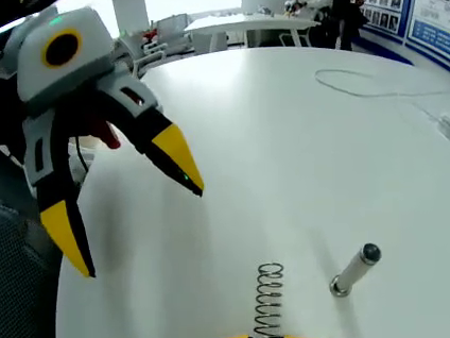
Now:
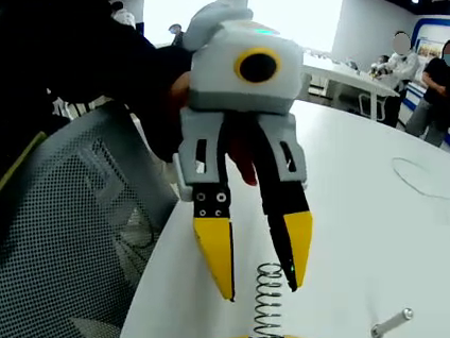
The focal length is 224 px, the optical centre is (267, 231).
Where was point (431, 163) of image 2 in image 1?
[364, 66]
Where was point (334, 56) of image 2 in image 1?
[245, 9]
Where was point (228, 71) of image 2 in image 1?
moved
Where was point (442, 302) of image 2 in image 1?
[427, 214]
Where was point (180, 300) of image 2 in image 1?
[86, 319]
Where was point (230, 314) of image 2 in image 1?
[132, 320]
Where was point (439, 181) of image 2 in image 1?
[380, 81]
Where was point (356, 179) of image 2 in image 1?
[269, 101]
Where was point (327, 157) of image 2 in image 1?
[230, 92]
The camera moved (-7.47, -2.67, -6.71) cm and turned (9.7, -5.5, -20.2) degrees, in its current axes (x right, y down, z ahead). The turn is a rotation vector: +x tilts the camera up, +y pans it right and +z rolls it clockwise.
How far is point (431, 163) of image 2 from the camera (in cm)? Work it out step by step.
In image 1: (364, 66)
Lens distortion: too large to triangulate
Depth ≈ 52.8 cm
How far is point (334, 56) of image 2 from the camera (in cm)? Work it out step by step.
In image 1: (245, 9)
Lens distortion: too large to triangulate
Depth ≈ 300.2 cm
